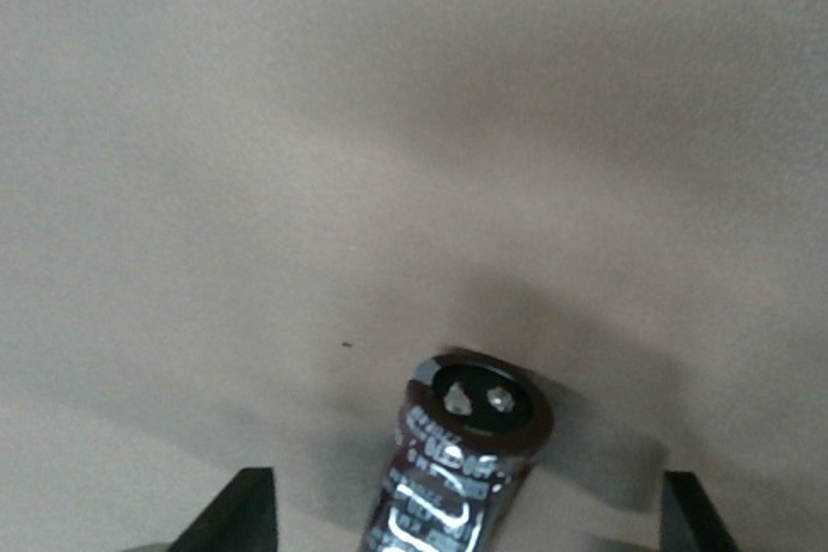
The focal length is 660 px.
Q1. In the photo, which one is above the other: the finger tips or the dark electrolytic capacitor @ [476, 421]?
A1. the dark electrolytic capacitor @ [476, 421]

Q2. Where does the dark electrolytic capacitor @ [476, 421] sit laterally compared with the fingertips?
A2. right 0.4 cm

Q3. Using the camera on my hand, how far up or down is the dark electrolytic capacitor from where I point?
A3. up 3.4 cm

